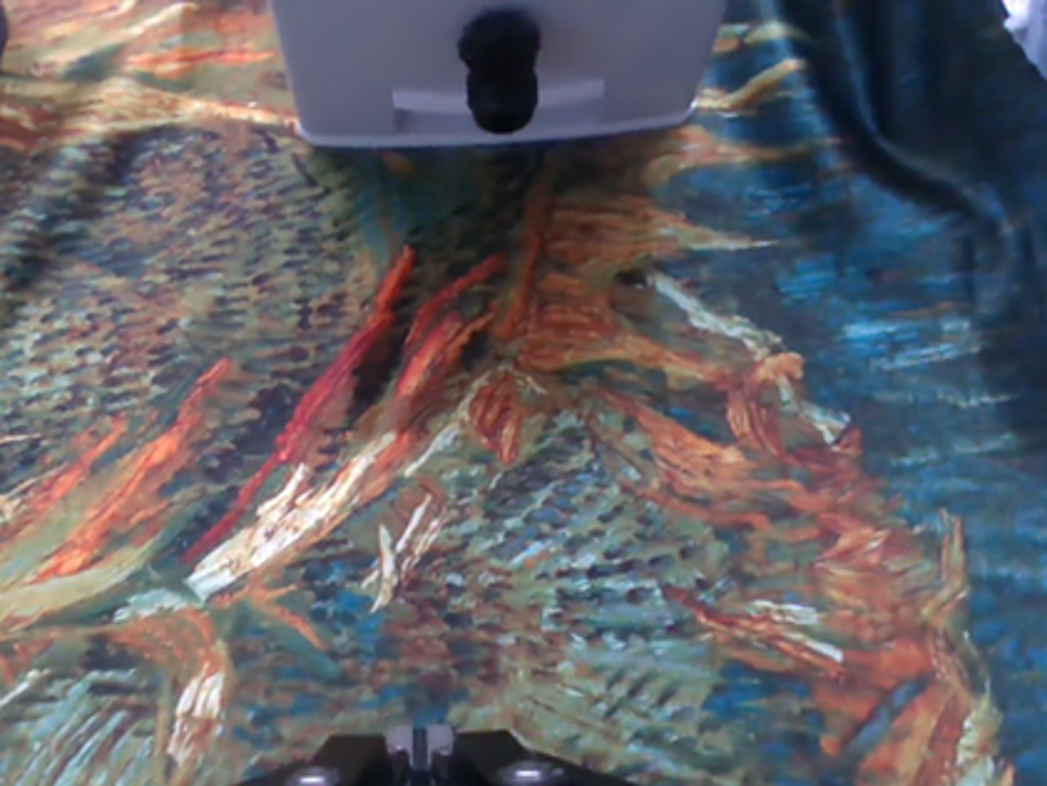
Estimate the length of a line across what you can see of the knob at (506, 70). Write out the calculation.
Physical size ~ 2.3 cm
Edge pixels: (468, 70), (533, 70)
Size in pixels = 533 - 468 = 65 px
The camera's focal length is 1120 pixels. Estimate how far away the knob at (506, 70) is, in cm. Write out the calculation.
Distance from the camera = focal length * physical size / size in pixels = 1120 * 2.3 / 65 = 39.6 cm
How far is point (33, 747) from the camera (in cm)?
40.5
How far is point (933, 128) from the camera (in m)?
0.460
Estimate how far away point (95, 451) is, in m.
0.441
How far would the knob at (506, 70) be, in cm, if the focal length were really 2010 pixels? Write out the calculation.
Distance from the camera = focal length * physical size / size in pixels = 2010 * 2.3 / 65 = 71.1 cm
